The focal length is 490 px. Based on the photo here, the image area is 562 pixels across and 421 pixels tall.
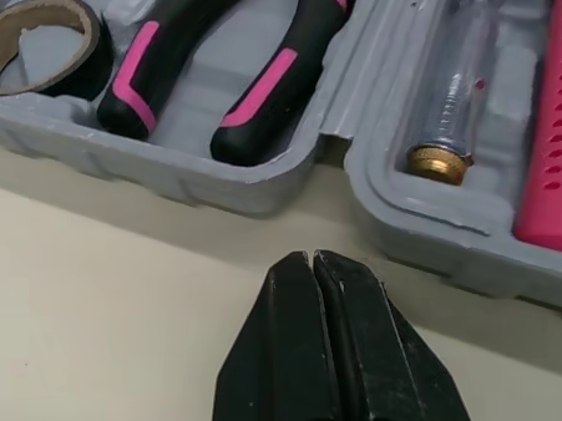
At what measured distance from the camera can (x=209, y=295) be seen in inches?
4.44

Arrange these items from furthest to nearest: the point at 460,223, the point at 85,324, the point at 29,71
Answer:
the point at 29,71 → the point at 85,324 → the point at 460,223

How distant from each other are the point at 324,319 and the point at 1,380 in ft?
0.263

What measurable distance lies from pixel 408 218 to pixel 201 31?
0.086 metres

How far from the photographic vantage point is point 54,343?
0.362 ft

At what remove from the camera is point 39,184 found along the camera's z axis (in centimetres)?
13.3

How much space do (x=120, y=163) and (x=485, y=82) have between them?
0.293 ft

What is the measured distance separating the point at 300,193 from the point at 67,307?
6.2cm

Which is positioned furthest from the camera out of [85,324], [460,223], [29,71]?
[29,71]

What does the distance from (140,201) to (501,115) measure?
0.091 metres

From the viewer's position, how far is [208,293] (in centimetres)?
11.3

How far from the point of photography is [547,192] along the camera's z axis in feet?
0.324

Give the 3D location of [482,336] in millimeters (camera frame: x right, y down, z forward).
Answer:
(42, 26, 103)

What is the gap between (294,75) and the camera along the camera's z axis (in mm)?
117

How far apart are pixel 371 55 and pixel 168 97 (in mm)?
57

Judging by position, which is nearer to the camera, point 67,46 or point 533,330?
point 533,330

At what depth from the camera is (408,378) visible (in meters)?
0.062

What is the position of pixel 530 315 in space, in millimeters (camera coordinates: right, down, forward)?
(53, 22, 105)

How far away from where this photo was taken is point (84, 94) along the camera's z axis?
0.442ft

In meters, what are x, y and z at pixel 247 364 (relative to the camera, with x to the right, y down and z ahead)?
(-0.005, 0.021, 0.066)

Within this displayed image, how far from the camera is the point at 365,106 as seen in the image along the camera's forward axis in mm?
109
